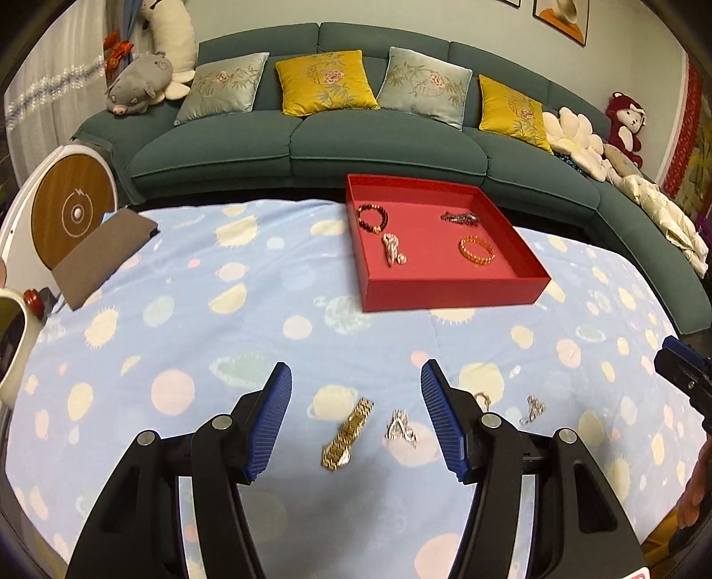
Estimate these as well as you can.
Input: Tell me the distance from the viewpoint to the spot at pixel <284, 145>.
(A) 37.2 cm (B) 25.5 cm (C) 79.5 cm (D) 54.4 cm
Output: (C) 79.5 cm
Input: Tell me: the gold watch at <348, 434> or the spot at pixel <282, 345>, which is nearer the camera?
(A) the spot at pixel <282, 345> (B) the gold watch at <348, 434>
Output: (B) the gold watch at <348, 434>
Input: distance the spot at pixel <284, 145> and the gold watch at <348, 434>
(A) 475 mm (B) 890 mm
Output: (B) 890 mm
